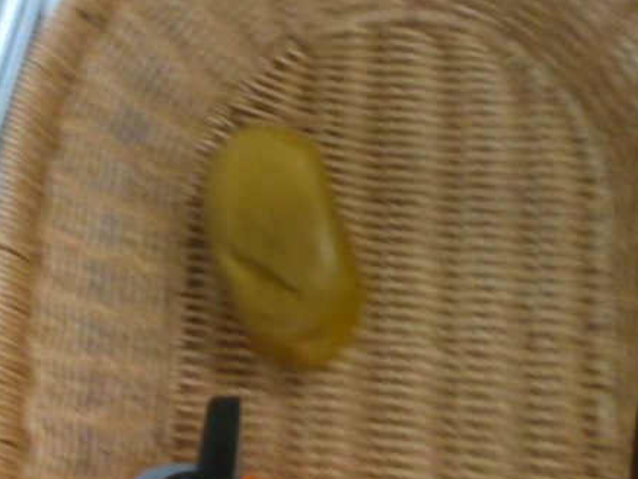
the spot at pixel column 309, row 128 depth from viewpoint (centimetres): 37
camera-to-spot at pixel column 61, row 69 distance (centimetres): 33
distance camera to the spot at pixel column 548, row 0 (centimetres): 35
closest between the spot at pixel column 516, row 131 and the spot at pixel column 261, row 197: spot at pixel column 261, row 197
